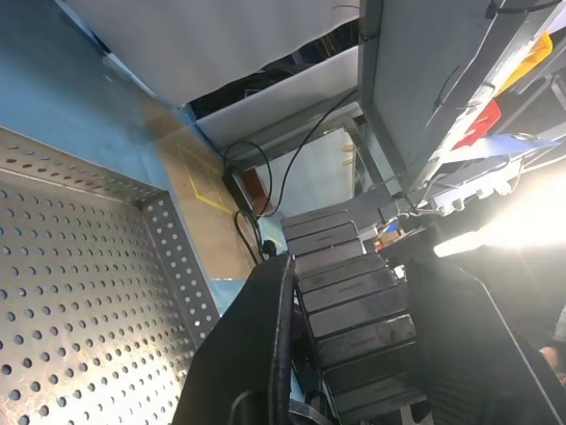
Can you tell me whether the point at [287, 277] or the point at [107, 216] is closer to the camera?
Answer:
point at [287, 277]
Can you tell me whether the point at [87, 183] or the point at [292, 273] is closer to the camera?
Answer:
point at [292, 273]
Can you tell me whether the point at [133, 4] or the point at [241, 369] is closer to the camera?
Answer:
point at [241, 369]
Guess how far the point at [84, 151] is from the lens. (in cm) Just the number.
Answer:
41.6
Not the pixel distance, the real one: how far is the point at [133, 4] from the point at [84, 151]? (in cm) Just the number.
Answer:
31.1
